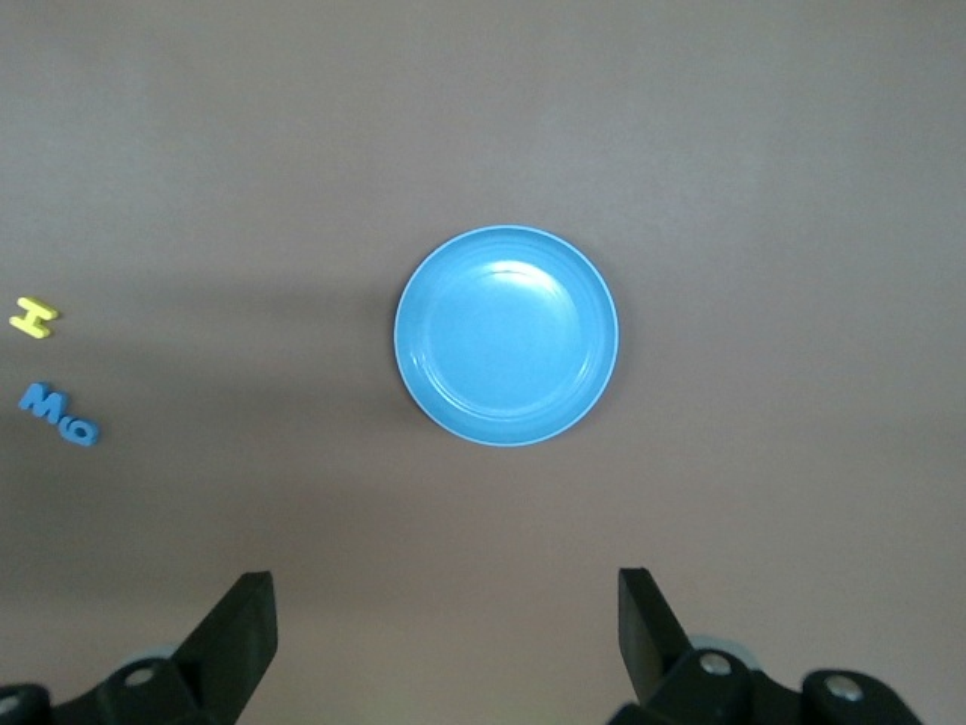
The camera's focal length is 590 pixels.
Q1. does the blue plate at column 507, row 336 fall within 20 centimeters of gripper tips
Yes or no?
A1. no

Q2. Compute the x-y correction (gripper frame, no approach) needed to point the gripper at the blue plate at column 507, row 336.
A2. right: 3.4 centimeters and up: 4.3 centimeters

